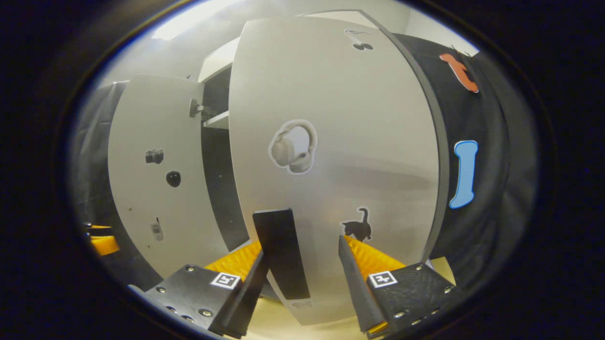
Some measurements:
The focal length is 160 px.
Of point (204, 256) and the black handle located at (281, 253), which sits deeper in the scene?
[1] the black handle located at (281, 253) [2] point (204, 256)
[2]
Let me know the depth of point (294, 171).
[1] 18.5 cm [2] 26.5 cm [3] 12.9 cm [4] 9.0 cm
[3]
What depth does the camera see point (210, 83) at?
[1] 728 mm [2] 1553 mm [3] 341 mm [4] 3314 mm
[3]
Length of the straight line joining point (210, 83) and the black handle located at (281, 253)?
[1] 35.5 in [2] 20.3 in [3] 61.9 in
[2]
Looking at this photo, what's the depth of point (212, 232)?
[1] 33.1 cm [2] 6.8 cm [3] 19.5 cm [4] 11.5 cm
[1]
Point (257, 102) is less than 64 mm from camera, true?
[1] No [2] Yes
[1]
